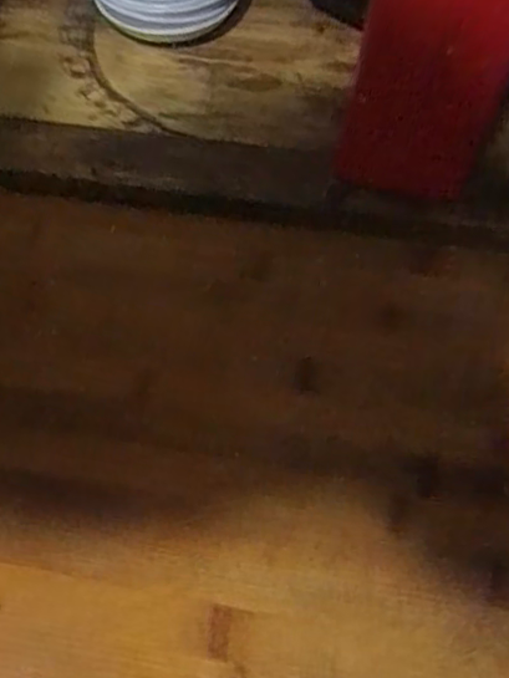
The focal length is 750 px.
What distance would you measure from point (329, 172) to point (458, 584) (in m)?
0.24

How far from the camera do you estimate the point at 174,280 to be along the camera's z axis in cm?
41.2

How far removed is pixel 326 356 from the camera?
1.285ft

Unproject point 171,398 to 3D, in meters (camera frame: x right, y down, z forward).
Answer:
(-0.042, 0.030, 0.375)

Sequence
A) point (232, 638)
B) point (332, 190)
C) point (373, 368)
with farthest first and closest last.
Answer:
1. point (332, 190)
2. point (373, 368)
3. point (232, 638)

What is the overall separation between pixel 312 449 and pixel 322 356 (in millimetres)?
54

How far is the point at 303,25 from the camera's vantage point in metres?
0.51

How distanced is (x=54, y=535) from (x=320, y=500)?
12.2 centimetres

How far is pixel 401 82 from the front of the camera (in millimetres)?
423

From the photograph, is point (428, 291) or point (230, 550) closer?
point (230, 550)

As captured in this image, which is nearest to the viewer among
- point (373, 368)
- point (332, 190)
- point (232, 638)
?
point (232, 638)

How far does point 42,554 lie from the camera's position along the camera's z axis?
0.33 m

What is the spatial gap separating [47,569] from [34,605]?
0.052 ft

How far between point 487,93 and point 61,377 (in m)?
0.27

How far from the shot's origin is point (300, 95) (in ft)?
1.56

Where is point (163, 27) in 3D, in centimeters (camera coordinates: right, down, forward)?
(-5.9, -20.0, 48.0)

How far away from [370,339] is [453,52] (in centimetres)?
15.3

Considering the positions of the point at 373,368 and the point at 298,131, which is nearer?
the point at 373,368

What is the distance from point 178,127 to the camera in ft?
1.49

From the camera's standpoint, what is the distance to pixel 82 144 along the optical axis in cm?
44.4

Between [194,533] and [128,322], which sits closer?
[194,533]

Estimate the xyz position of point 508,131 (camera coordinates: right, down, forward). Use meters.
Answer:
(0.154, -0.127, 0.469)

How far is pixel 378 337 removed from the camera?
1.311 feet
